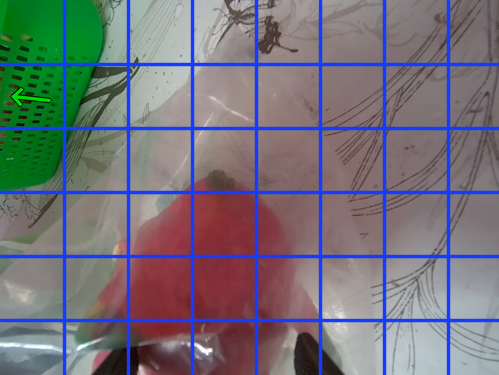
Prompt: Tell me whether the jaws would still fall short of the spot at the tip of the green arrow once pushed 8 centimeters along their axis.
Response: yes

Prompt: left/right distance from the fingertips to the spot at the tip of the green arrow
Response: 16.1 centimeters to the left

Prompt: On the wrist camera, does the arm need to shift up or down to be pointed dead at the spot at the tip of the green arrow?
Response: up

